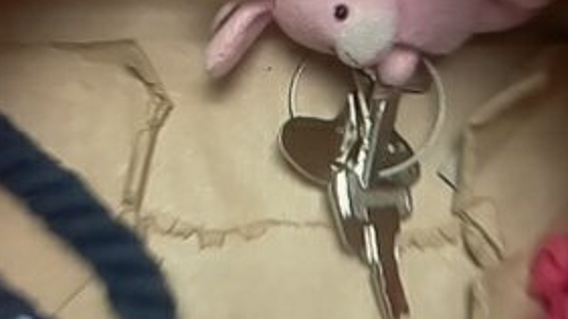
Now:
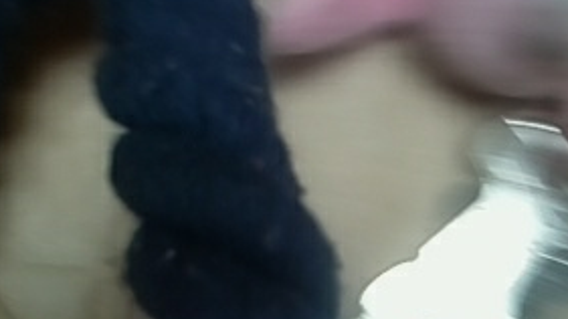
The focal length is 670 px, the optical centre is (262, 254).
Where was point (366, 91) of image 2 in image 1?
[262, 82]
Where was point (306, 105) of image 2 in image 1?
[226, 98]
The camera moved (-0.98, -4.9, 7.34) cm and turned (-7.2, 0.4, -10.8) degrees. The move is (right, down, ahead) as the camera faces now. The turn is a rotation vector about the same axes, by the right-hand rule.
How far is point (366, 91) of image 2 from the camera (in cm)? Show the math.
Same point in image 1: (262, 82)
Lens distortion: small
With the camera's turn undone = (262, 82) rotated by (7.2, -0.4, 10.8) degrees = (299, -8)
Parallax in y = -8 - 91 = -99 px
Pixels from centre = -8 - 254 = -262 px
Depth = (focal length * move down - pixels from centre * move ahead) / parallax = (670 * (-4.9) - (-262) * 7.34) / (-99) = (-3283 - (-1923.08)) / (-99) = -1359.92 / (-99) = 13.7 cm
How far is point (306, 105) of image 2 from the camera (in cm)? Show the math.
Same point in image 1: (226, 98)
Lens distortion: small
With the camera's turn undone = (226, 98) rotated by (7.2, -0.4, 10.8) degrees = (259, 2)
Parallax in y = 2 - 105 = -103 px
Pixels from centre = 2 - 254 = -252 px
Depth = (focal length * move down - pixels from centre * move ahead) / parallax = (670 * (-4.9) - (-252) * 7.34) / (-103) = (-3283 - (-1849.68)) / (-103) = -1433.32 / (-103) = 13.9 cm
